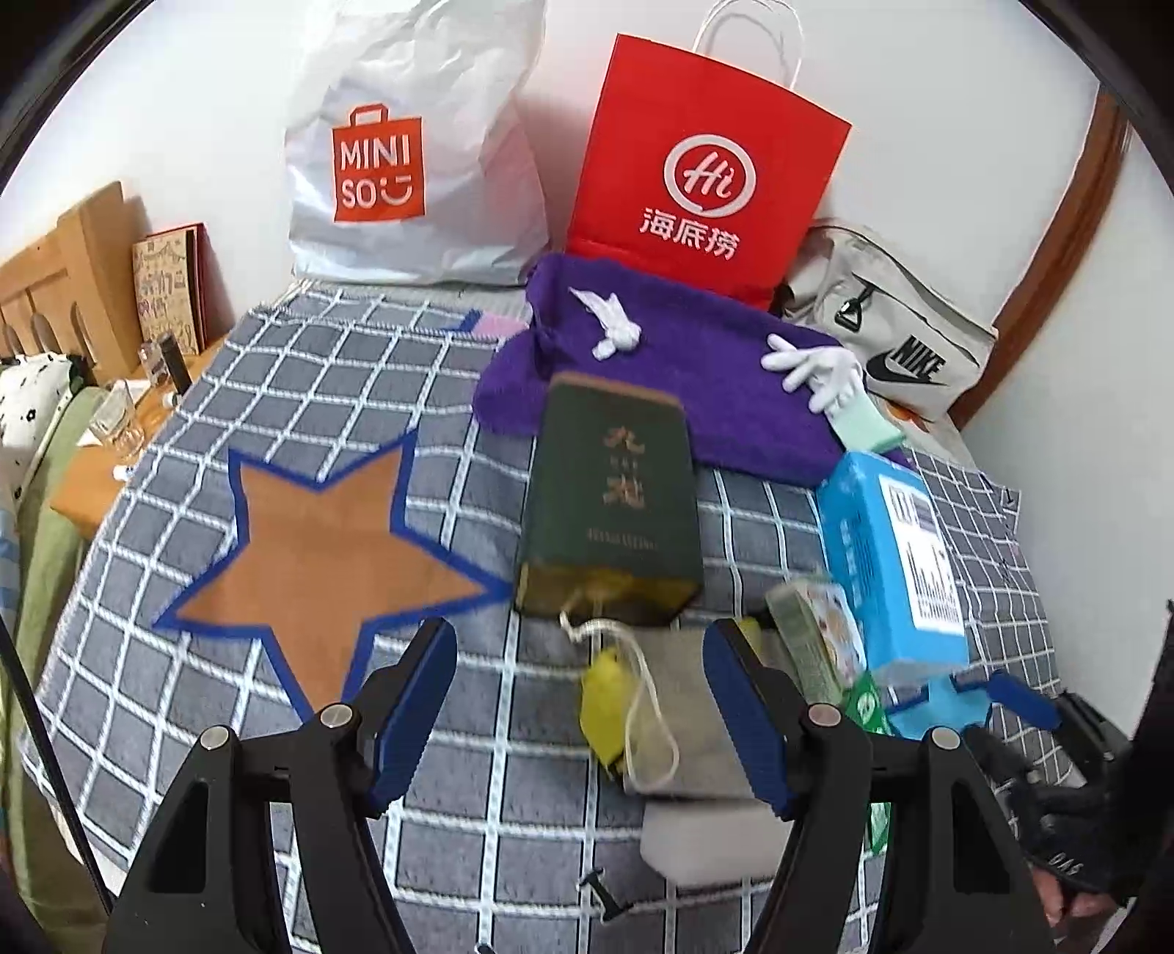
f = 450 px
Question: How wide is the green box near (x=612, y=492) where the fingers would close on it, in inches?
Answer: Around 3.1 in, I'd say.

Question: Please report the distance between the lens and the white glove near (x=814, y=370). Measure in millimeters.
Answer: Approximately 377 mm.

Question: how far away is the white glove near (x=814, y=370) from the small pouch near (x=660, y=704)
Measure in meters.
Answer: 0.357 m or so.

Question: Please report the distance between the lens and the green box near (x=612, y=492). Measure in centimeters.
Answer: I'd say 19.8 cm.

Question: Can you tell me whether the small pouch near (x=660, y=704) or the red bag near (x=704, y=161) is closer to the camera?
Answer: Looks like the small pouch.

